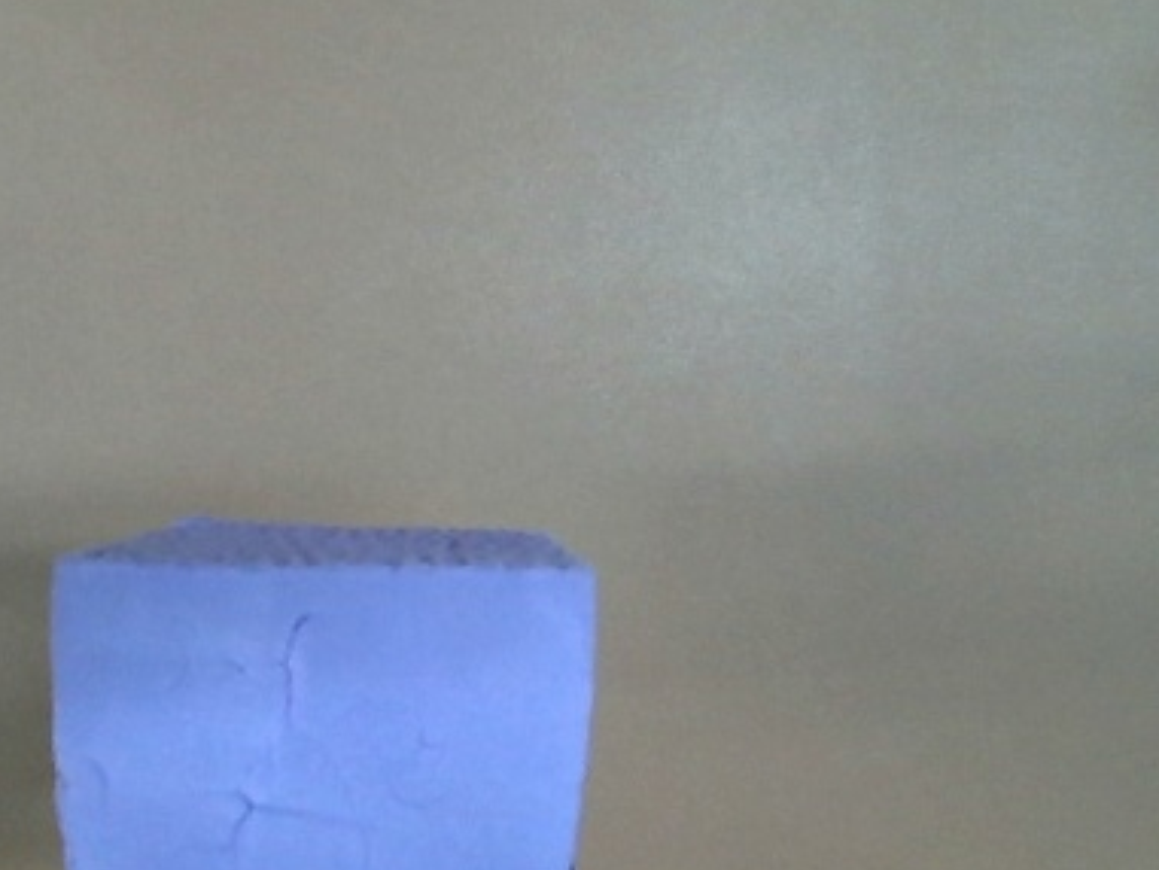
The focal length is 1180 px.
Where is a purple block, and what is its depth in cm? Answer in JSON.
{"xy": [320, 728], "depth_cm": 12.1}
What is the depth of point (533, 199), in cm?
34.7
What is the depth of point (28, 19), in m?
0.34
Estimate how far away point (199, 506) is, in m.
0.35
